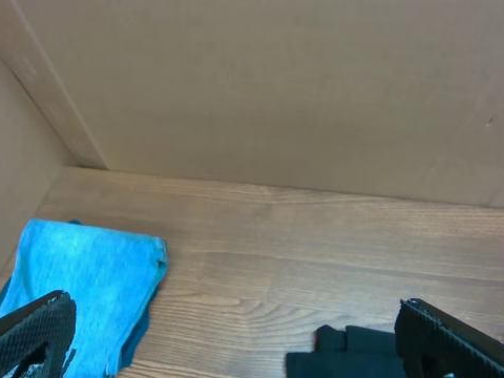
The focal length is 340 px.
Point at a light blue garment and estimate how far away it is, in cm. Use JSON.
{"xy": [98, 263], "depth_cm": 56.1}
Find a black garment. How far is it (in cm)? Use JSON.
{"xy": [355, 351], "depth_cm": 53.9}
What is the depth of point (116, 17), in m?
0.477
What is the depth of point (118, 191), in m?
0.768
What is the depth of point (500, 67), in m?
0.456
